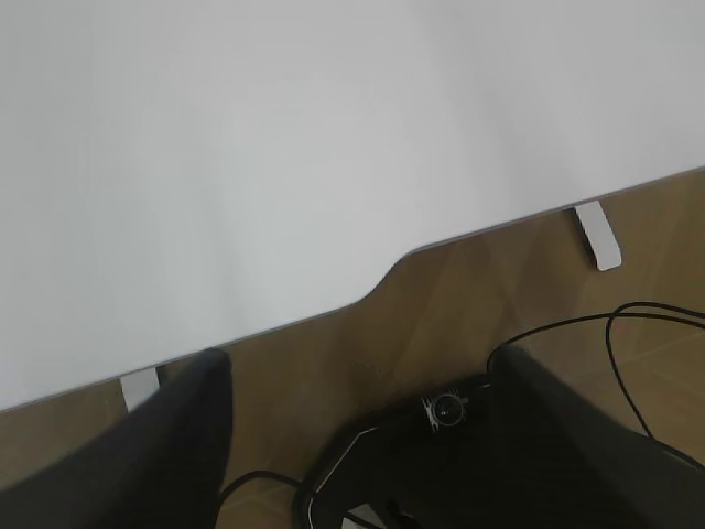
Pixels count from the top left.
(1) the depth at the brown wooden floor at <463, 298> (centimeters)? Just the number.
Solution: 117.7
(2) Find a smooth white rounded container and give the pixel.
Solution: not in frame
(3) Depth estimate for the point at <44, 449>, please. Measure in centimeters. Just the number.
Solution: 96.4
